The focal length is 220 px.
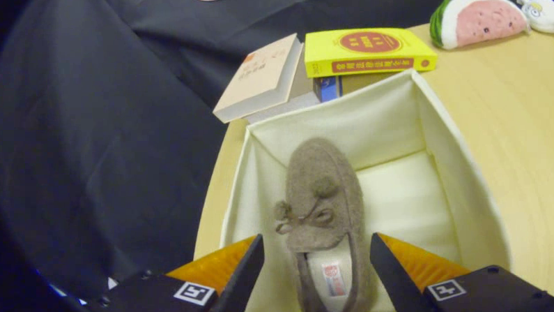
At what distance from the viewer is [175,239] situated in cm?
80.3

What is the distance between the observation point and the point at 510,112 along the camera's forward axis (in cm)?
19.5

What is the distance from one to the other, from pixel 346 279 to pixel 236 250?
161 millimetres

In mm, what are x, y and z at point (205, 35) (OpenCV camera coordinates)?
(-286, -484, 681)

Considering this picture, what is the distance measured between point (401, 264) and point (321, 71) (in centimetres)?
37.7

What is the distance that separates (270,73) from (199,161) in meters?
0.63

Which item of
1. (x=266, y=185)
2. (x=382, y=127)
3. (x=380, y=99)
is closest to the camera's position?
(x=380, y=99)

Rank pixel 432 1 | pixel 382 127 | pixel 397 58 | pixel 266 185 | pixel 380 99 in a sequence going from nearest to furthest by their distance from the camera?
1. pixel 380 99
2. pixel 382 127
3. pixel 266 185
4. pixel 397 58
5. pixel 432 1

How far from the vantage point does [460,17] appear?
0.840ft

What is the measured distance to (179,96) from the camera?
33.09 inches

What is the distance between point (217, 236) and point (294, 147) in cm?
23.3

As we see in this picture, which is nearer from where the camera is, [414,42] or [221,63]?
[414,42]

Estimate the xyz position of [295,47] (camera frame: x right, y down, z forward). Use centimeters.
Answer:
(3.4, -28.7, 46.7)

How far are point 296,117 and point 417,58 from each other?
29.6 centimetres

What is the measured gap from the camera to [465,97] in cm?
26.5

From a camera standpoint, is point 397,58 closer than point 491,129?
No

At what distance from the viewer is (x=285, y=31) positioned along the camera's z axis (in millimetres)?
646

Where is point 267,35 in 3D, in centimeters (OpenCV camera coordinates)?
(-5.3, -46.4, 66.7)

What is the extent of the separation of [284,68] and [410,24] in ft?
1.73

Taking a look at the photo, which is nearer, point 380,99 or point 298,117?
point 380,99

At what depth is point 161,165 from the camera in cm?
79.3

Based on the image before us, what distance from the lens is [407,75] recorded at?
0.16 meters

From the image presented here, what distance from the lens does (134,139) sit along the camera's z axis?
2.339 ft
